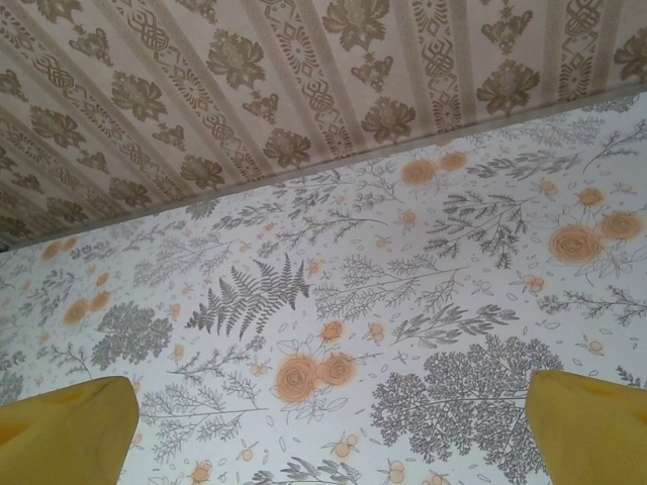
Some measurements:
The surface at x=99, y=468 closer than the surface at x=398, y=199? yes
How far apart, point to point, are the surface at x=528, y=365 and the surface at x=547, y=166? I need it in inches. About 8.3 in apart.
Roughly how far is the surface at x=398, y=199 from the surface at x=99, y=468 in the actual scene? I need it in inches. Straight line: 15.9 in.
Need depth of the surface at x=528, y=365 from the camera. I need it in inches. 12.2 in or so.
